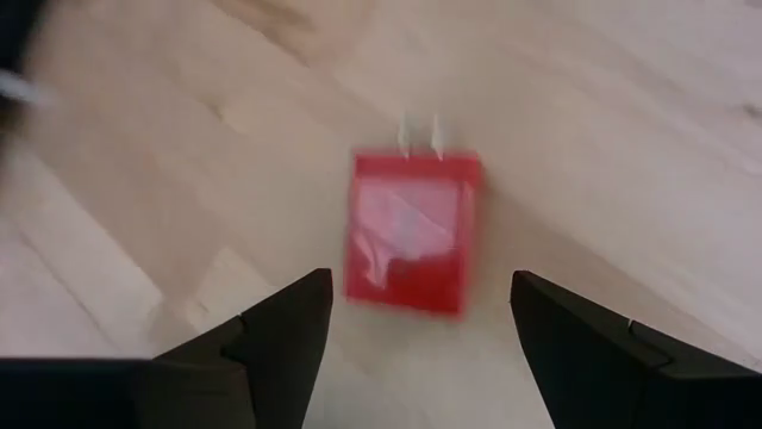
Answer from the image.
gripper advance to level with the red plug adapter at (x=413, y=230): 32 millimeters
